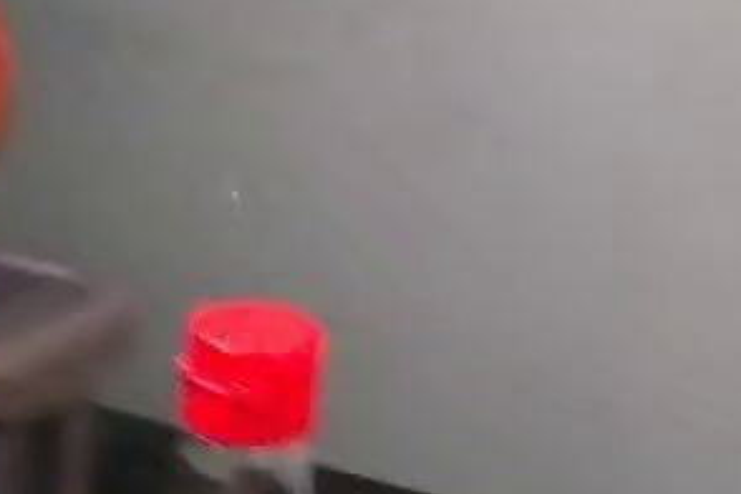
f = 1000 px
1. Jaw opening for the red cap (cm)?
around 2.8 centimeters
